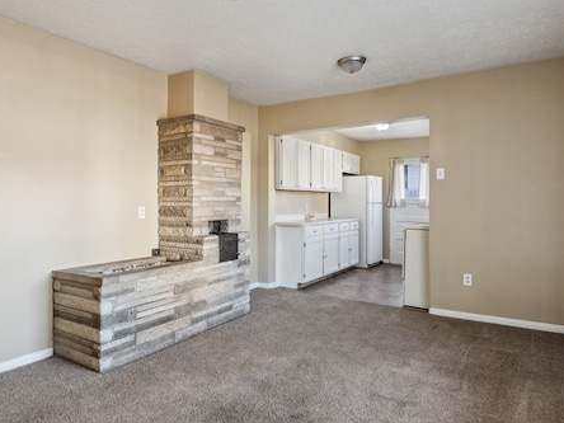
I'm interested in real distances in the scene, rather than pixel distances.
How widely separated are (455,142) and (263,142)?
2298mm

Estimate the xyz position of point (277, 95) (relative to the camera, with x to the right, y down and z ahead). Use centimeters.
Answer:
(-7, -141, 483)

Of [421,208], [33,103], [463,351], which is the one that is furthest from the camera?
[421,208]

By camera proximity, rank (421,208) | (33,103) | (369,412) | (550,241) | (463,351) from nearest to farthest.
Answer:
(369,412) → (33,103) → (463,351) → (550,241) → (421,208)

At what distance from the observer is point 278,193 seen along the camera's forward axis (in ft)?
19.2

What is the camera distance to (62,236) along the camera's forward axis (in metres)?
2.92

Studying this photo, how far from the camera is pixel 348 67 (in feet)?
12.1

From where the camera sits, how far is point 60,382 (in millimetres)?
2440

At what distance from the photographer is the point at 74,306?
2725mm

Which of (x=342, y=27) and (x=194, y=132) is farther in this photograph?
(x=194, y=132)

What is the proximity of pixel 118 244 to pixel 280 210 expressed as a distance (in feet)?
9.50

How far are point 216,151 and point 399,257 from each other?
516 cm

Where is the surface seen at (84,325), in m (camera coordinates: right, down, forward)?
(-1.41, 0.82, 2.67)

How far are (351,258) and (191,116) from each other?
14.1ft

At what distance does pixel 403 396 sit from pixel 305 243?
3.01 metres

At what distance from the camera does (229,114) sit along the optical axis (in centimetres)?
482

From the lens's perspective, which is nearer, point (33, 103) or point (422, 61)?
point (33, 103)

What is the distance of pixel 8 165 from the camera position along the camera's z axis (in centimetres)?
257

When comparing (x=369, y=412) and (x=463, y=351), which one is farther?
(x=463, y=351)

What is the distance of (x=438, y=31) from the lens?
10.2ft

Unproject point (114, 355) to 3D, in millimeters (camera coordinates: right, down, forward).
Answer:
(-1184, 1014, 2673)

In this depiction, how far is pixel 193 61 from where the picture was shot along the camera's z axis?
140 inches

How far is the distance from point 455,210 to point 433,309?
106 centimetres
